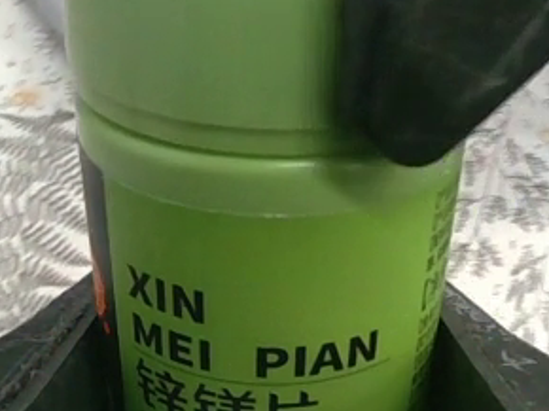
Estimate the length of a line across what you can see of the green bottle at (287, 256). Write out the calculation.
Real span ≈ 4.4 cm
Edge pixels: (96, 278), (448, 238)
Apparent span = √((448 − 96)² + (278 − 238)²) = 354 px
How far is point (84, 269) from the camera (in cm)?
43.7
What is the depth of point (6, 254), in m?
0.44
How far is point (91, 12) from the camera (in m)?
0.08
